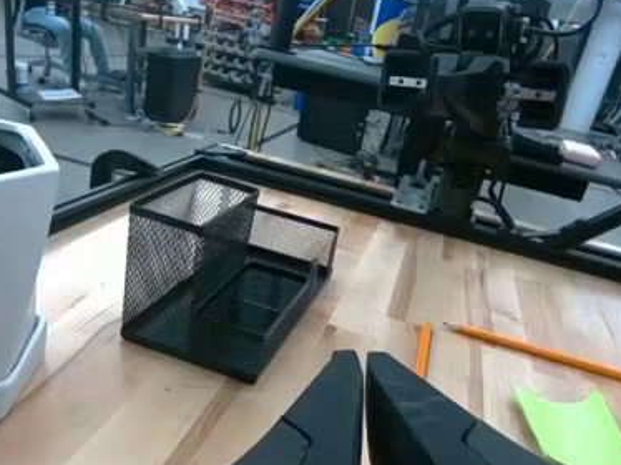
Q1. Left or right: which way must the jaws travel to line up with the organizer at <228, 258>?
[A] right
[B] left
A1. B

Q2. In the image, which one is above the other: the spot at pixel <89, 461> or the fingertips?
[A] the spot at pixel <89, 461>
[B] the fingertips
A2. B

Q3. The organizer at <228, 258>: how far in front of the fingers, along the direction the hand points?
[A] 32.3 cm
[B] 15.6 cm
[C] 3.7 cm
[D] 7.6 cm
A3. A

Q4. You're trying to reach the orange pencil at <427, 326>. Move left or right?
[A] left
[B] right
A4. B

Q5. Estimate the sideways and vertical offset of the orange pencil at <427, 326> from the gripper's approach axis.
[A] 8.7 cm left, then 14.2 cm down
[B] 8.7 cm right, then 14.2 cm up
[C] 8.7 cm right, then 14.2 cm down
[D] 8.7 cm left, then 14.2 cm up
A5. C

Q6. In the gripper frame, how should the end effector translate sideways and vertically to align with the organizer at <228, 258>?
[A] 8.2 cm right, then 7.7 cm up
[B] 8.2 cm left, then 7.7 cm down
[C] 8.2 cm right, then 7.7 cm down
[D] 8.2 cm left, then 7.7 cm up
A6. B

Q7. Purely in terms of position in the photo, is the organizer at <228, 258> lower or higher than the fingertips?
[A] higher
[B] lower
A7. A

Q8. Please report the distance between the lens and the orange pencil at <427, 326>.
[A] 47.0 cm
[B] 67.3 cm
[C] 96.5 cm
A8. A

